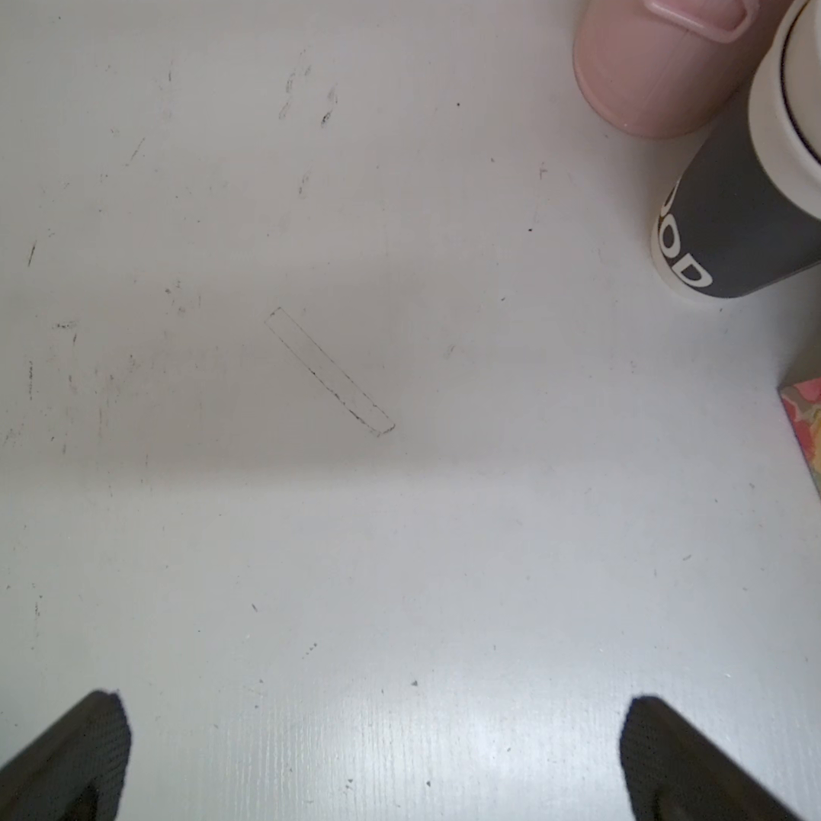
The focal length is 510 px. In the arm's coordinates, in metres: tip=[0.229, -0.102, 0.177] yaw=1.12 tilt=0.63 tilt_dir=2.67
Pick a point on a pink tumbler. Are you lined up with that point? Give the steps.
Pink tumbler: pixel (674, 41)
Going straight down, the gripper lands at: (370, 598)
Gap right in the image ≈ 0.139 m
Gap up in the image ≈ 0.237 m
Image right, in the arm's axes = (cos(yaw), sin(yaw)) = (cos(1.12), sin(1.12)) = (0.436, 0.900)
Image up, in the arm's axes = (-sin(yaw), cos(yaw)) = (-0.900, 0.436)
Move = gap right × image right + gap up × image up = 0.139 × (0.436, 0.900) + 0.237 × (-0.900, 0.436) = (-0.153, 0.228) m
New position = tip + move = (0.229, -0.102) + (-0.153, 0.228) = (0.076, 0.126) m
Length of the move = √((-0.153)² + 0.228²) = 0.275 m
Lined up (within 0.02 m)? 0.275 ≥ 0.02, so no
